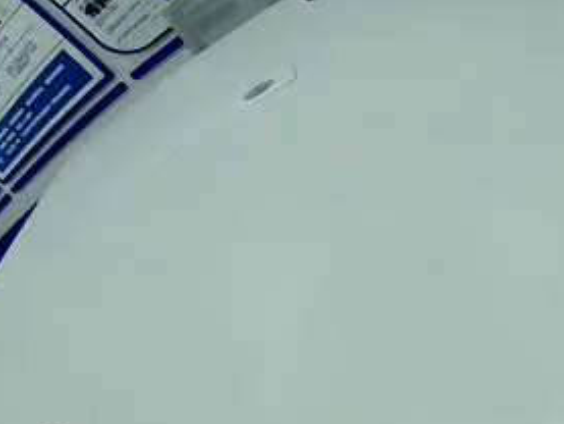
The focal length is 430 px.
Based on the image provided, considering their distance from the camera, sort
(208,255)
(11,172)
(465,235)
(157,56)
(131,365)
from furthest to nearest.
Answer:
(11,172), (157,56), (208,255), (131,365), (465,235)

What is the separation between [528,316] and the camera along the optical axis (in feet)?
0.415

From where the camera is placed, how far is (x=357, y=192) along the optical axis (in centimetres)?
23.2

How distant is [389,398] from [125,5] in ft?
7.254

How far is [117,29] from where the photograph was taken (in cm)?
195.8

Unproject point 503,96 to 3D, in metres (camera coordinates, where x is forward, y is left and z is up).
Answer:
(0.220, -0.130, 0.073)

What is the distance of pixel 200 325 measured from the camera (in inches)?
8.73

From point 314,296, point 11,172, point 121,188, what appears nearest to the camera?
point 314,296

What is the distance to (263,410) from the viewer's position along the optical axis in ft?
0.513

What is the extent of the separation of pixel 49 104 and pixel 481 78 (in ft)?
7.974

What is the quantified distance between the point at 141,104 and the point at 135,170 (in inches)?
19.02

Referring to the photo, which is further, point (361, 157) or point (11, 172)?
point (11, 172)

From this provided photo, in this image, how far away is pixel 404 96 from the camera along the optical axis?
11.02 inches

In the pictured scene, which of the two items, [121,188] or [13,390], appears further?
[121,188]

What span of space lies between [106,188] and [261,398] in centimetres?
49.2

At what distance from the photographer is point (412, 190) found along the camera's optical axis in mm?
208

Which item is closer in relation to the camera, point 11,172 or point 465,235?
point 465,235

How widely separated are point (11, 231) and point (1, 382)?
2.843 meters

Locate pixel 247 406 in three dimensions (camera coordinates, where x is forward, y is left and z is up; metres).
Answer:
(0.162, 0.012, -0.078)

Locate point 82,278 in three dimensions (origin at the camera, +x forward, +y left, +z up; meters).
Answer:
(0.384, 0.194, -0.060)

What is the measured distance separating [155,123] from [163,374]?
55.7cm

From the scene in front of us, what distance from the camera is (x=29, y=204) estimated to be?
254.5 cm

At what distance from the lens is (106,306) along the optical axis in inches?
12.02
